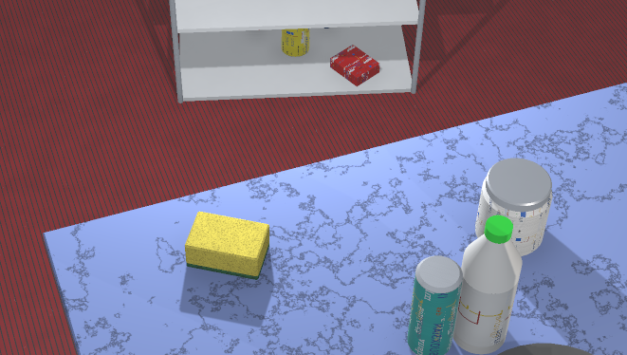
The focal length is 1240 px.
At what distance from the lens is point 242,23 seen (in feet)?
8.681

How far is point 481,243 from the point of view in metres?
1.361

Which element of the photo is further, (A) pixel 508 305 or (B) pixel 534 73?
(B) pixel 534 73

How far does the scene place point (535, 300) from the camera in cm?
151.9

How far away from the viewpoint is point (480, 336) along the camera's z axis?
143.7 cm

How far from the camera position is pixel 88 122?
8.951ft

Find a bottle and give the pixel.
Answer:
(488, 289)

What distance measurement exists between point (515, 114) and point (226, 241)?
481 mm

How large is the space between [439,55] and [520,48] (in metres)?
0.195

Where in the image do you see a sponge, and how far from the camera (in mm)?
(227, 245), 1517 mm

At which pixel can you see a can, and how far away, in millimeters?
[434, 307], 1379 millimeters

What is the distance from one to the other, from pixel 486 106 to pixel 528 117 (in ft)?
3.455

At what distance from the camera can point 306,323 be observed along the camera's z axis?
4.886 ft

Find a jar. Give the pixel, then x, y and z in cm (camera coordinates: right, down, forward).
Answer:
(517,200), at (24.7, 2.8, 149.5)

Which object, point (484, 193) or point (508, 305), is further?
point (484, 193)

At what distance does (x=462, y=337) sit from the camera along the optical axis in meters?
1.454

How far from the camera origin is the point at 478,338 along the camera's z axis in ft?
4.724

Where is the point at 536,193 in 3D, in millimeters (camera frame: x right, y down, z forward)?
(271, 19, 1504)

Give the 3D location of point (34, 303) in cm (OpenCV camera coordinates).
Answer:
(-53.7, 24.2, 238.9)

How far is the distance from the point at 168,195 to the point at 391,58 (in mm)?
645

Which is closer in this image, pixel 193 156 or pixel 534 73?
pixel 193 156
